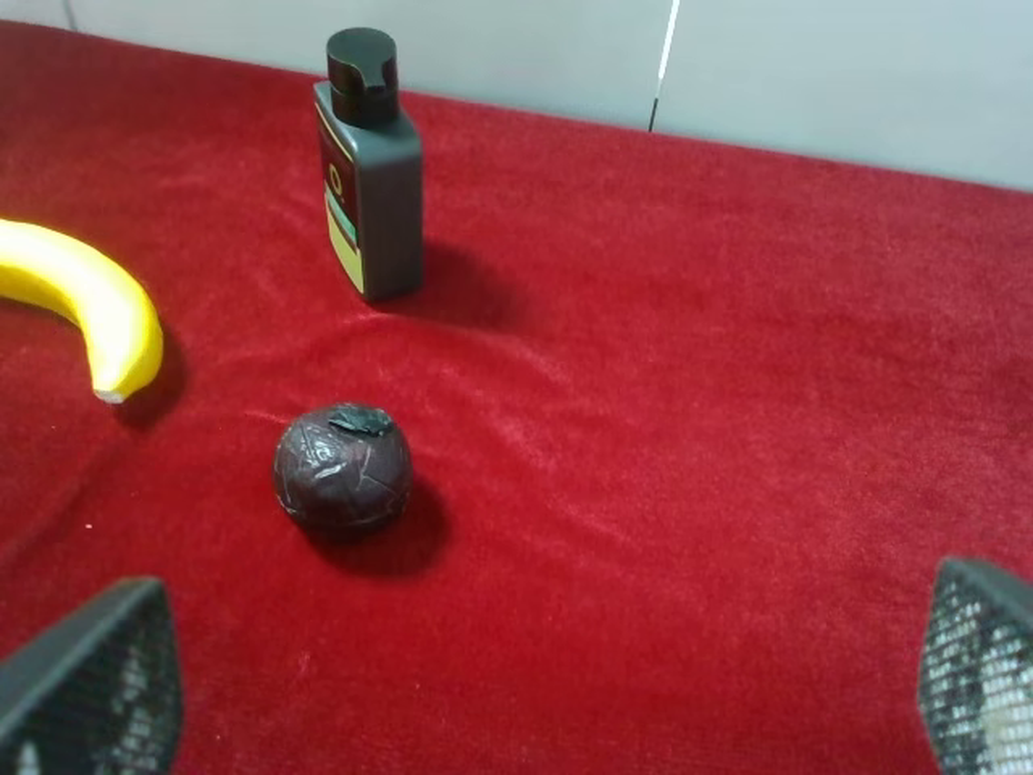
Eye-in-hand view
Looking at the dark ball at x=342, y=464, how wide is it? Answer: 5.7 cm
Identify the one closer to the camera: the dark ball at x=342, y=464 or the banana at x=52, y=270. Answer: the dark ball
